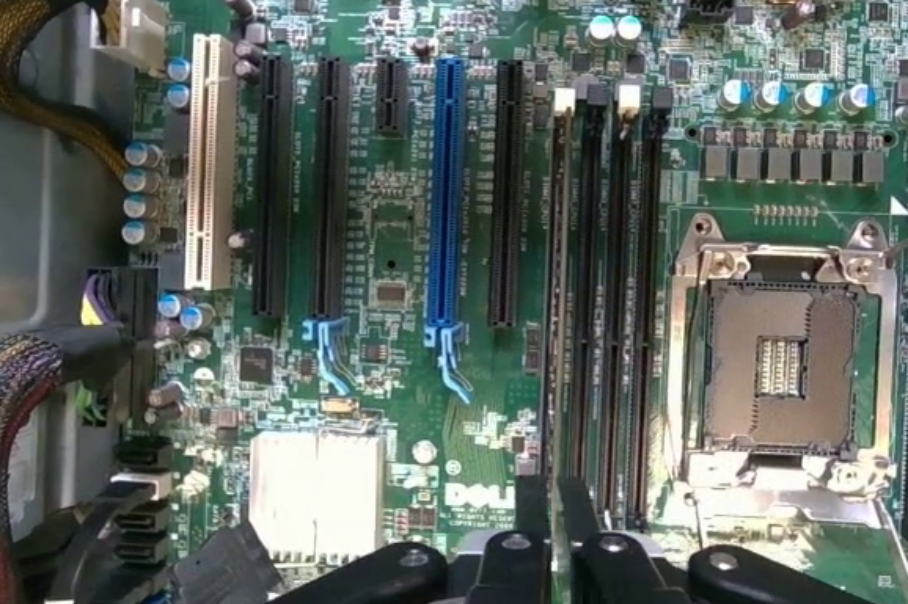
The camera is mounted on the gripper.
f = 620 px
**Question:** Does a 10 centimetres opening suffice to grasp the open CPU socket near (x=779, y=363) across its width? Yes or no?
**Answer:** Yes.

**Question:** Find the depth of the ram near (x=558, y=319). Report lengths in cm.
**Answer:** The camera is separated from the ram near (x=558, y=319) by 21.4 centimetres.

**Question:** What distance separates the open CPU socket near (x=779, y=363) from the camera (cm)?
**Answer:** The open CPU socket near (x=779, y=363) is at a depth of 21.2 centimetres.

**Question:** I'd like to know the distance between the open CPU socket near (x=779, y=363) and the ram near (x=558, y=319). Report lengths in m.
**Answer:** From the open CPU socket near (x=779, y=363) to the ram near (x=558, y=319) it is 0.078 metres.

